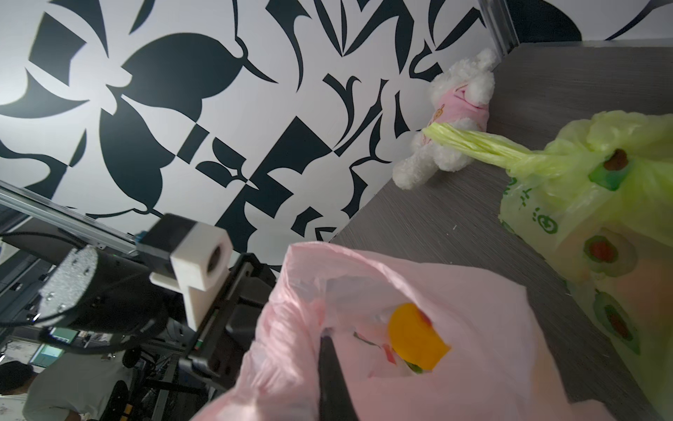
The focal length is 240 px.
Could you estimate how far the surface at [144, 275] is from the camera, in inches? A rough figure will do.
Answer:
8 in
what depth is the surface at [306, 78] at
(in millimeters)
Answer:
555 mm
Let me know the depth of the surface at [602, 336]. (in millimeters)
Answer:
263 mm
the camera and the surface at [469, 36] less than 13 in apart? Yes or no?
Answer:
no
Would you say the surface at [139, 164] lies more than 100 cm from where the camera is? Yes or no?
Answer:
no
